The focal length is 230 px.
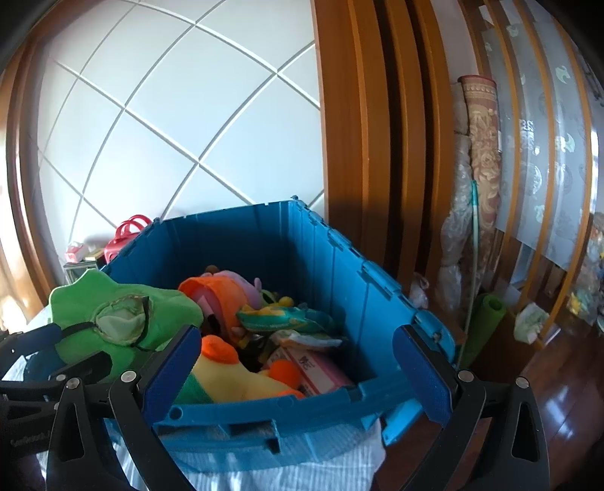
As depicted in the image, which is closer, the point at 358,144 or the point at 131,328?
the point at 131,328

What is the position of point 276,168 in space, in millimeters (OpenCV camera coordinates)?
(-73, -310, 767)

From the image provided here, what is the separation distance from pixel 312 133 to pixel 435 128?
44.4 centimetres

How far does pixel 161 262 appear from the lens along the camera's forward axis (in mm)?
510

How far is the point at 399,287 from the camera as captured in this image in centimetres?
20.0

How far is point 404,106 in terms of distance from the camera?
1.878 ft

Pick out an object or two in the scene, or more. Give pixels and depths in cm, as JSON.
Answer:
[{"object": "teal snack packet", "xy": [286, 319], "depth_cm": 29.1}, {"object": "blue plastic bin", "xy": [321, 407], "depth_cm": 12.1}, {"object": "green plush hat", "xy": [125, 321], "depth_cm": 22.0}]

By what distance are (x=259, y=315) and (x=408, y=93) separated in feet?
2.522

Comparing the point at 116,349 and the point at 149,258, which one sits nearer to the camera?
the point at 116,349

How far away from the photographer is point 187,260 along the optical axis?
2.019ft

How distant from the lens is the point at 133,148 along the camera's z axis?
0.643 meters

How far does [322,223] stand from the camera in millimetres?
393

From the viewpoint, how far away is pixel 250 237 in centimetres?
63.7

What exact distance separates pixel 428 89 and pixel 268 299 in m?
0.870

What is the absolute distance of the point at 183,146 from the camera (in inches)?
26.85

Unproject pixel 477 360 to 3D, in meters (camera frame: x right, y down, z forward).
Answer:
(0.964, 0.551, 0.881)

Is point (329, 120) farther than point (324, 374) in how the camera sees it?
Yes

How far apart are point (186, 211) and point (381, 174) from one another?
2.262ft
